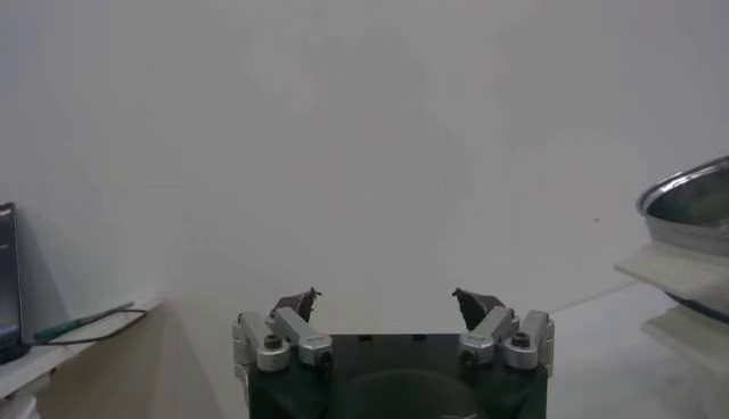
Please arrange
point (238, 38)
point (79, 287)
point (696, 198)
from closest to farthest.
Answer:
point (696, 198) → point (238, 38) → point (79, 287)

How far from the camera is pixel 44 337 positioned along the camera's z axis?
565 mm

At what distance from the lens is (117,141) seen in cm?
59.5

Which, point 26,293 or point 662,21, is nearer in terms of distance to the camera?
point 662,21

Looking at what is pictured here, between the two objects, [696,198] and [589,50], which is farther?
[589,50]

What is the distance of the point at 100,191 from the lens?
608 millimetres

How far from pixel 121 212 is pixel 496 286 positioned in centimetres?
64.2

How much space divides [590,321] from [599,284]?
8.8 cm

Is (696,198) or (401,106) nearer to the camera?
(696,198)

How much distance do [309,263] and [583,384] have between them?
0.429 m

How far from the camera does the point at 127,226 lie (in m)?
0.617

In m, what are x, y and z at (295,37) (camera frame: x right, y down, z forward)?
(-0.109, -0.269, 0.576)

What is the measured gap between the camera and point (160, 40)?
0.573 m

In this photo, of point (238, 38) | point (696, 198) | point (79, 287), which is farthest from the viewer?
point (79, 287)

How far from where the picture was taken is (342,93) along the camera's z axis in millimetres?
591

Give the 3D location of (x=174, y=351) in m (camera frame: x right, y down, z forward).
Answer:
(-0.337, 0.246, 0.655)

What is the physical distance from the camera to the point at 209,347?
0.655 meters

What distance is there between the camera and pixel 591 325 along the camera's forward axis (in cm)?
57.8

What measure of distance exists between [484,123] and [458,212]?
0.492 feet

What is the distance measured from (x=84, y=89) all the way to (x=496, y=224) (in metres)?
0.696

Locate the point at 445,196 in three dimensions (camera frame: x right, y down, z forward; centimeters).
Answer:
(13.2, -2.4, 62.1)

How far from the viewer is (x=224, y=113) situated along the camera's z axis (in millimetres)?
591

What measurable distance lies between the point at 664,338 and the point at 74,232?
0.796m
